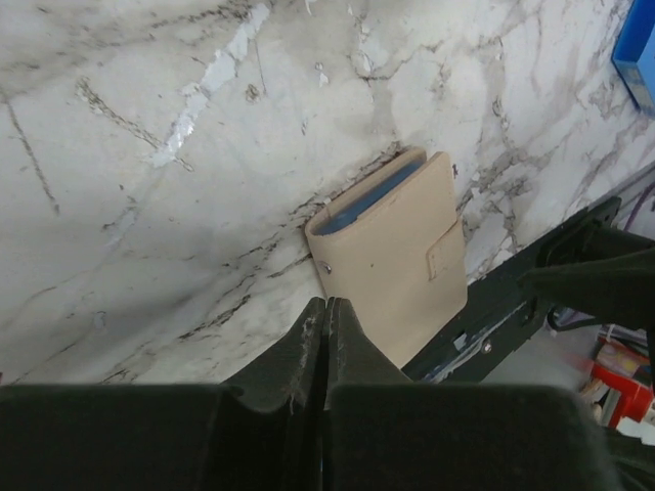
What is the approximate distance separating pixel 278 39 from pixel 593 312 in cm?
19.7

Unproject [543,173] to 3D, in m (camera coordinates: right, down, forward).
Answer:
(0.167, -0.056, 0.332)

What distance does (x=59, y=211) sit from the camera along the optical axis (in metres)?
0.120

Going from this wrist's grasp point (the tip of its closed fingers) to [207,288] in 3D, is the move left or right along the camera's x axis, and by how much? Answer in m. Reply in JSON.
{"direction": "left", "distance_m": 0.044}

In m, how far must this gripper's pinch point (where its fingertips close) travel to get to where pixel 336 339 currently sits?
0.046

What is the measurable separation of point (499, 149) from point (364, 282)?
0.474 ft

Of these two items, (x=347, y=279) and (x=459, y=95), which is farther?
(x=459, y=95)

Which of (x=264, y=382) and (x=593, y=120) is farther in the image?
(x=593, y=120)

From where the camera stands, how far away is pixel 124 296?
0.141 meters

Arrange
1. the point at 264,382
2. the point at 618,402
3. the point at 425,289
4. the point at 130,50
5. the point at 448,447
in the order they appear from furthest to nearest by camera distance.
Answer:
the point at 618,402 > the point at 425,289 > the point at 130,50 > the point at 264,382 > the point at 448,447

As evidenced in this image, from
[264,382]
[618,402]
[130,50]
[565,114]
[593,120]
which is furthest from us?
[618,402]

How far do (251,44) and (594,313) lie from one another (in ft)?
0.668

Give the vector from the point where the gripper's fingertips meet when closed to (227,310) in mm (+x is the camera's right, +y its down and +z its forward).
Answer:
(-39, 4, 21)

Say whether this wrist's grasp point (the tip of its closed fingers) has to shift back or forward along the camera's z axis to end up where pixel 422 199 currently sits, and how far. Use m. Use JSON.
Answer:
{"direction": "forward", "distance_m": 0.046}

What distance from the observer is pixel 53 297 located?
0.415 feet

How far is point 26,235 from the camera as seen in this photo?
0.117m

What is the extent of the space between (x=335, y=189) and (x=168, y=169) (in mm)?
72

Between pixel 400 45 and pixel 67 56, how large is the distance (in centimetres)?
12.4

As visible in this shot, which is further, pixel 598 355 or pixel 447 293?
pixel 598 355

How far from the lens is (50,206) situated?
0.388 ft

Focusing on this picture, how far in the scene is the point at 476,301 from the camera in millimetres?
329

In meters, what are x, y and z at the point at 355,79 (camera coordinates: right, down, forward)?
(0.011, -0.065, 0.173)

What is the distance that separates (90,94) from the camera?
11.6 centimetres

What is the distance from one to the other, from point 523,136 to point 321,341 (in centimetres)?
24.5

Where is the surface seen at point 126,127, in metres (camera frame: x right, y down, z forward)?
(-0.055, -0.032, 0.124)

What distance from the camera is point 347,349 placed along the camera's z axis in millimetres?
96

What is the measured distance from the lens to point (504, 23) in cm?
22.6
